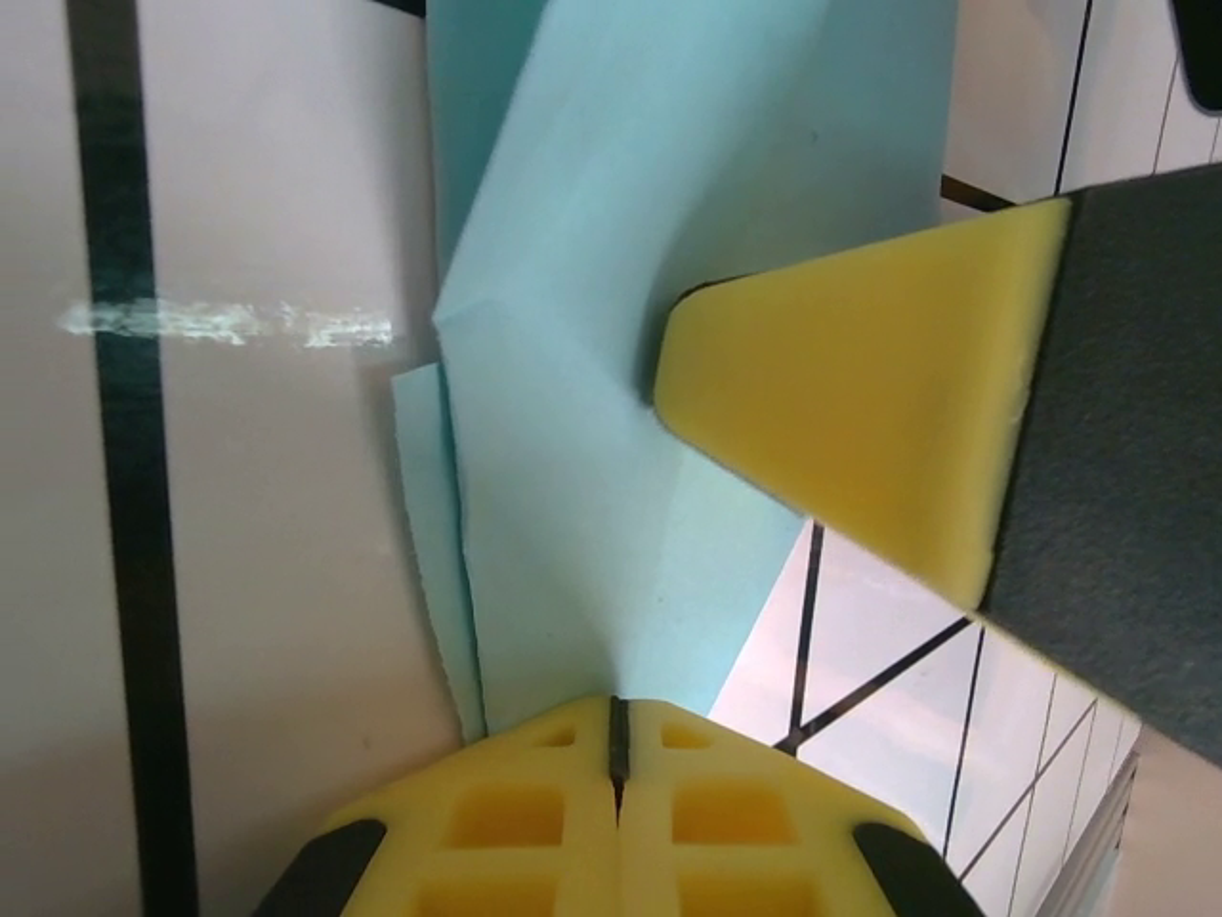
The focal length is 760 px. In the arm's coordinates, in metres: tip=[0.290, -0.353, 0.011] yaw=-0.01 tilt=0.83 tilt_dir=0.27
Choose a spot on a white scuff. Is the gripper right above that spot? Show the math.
White scuff: pixel (222, 323)
Where the gripper would land: (597, 725)
Error right in the image ≈ -0.039 m
Error up in the image ≈ 0.053 m
Image right, in the arm's axes = (cos(yaw), sin(yaw)) = (cos(-0.01), sin(-0.01)) = (1.000, -0.010)
Image up, in the arm's axes = (-sin(yaw), cos(yaw)) = (0.010, 1.000)
Move = error right · image right + error up · image up = -0.039 · (1.000, -0.010) + 0.053 · (0.010, 1.000) = (-0.038, 0.053) m
Target = tip + move = (0.290, -0.353) + (-0.038, 0.053) = (0.252, -0.300) m
Length of the move = √((-0.038)² + 0.053²) = 0.065 m
Lined up (within 0.02 m)? 0.065 ≥ 0.02, so no
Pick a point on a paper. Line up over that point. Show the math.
Paper: pixel (684, 148)
Where the gripper would land: (597, 725)
Error right in the image ≈ 0.013 m
Error up in the image ≈ 0.069 m
Image right, in the arm's axes = (cos(yaw), sin(yaw)) = (cos(-0.01), sin(-0.01)) = (1.000, -0.010)
Image up, in the arm's axes = (-sin(yaw), cos(yaw)) = (0.010, 1.000)
Move = error right · image right + error up · image up = 0.013 · (1.000, -0.010) + 0.069 · (0.010, 1.000) = (0.014, 0.069) m
Target = tip + move = (0.290, -0.353) + (0.014, 0.069) = (0.304, -0.284) m
Length of the move = √(0.014² + 0.069²) = 0.070 m
Lined up before moving (within 0.02 m)? 0.070 ≥ 0.02, so no
